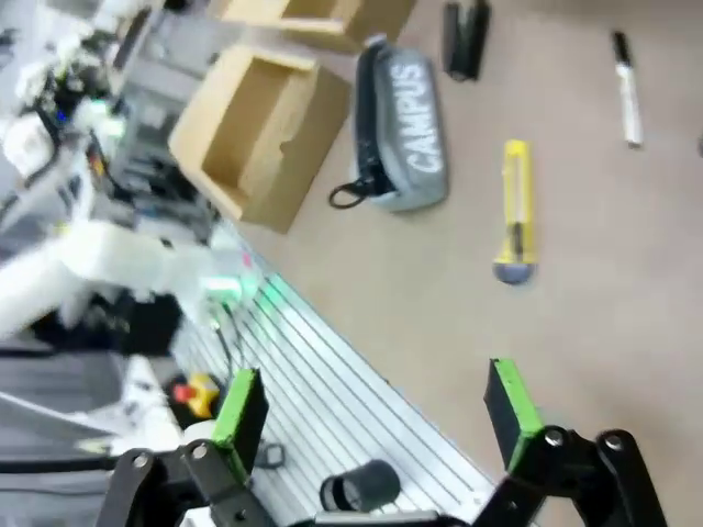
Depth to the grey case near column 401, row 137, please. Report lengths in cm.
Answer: 41 cm.
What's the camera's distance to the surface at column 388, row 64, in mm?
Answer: 436 mm.
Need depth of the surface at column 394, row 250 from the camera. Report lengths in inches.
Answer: 18 in.
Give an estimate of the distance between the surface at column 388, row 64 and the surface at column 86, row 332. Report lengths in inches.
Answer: 123 in.
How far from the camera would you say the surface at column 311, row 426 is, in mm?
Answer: 700 mm.
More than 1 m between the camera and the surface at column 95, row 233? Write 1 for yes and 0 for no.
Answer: 0
